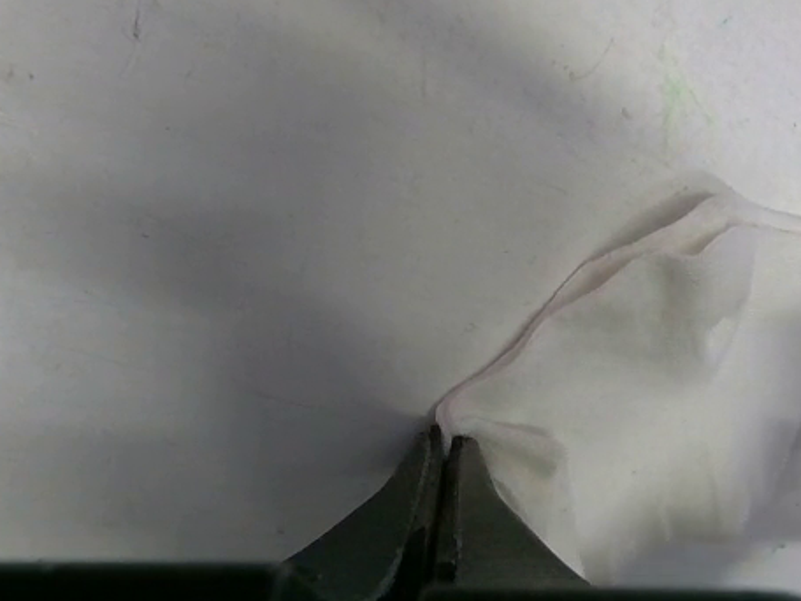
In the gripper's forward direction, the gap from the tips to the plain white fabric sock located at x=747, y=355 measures 1.9in.
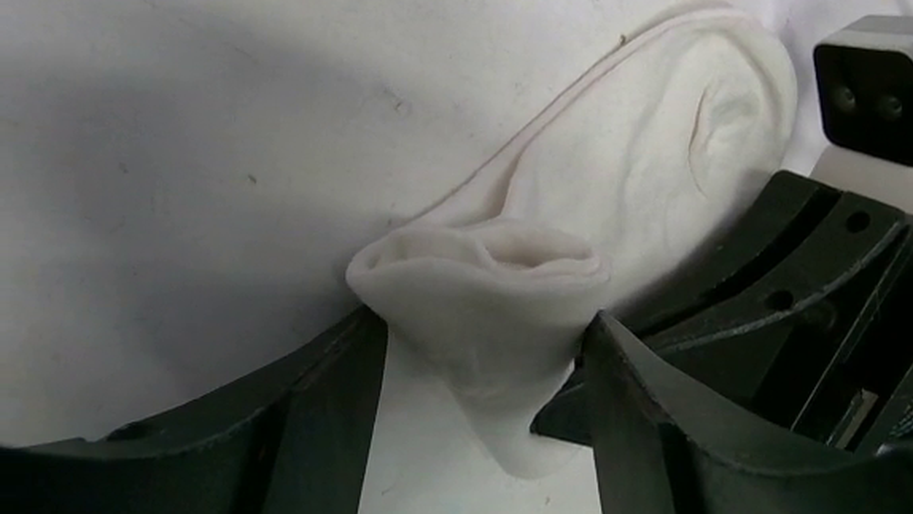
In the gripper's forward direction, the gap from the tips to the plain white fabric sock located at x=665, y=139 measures 3.2in.
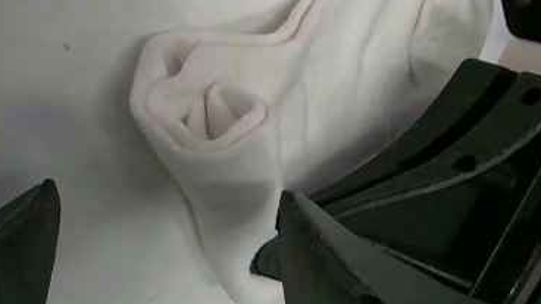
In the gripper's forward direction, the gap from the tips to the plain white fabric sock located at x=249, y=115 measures 1.2in.
